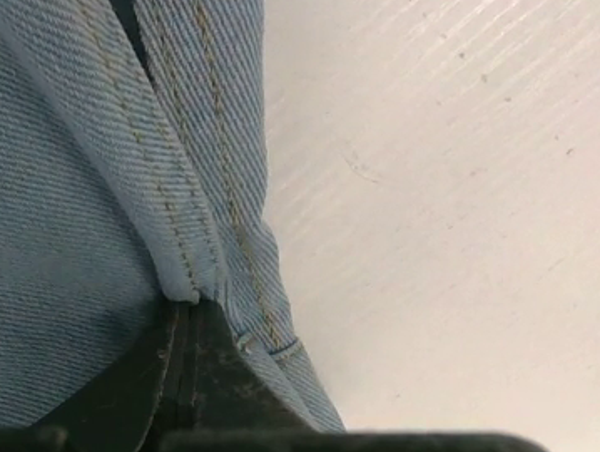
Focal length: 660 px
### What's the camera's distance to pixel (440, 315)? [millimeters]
181 millimeters

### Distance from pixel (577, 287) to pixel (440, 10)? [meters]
0.099 meters

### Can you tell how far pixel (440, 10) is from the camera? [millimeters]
130 millimeters

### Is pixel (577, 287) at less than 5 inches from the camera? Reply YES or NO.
NO

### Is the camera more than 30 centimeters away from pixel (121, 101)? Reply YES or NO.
NO

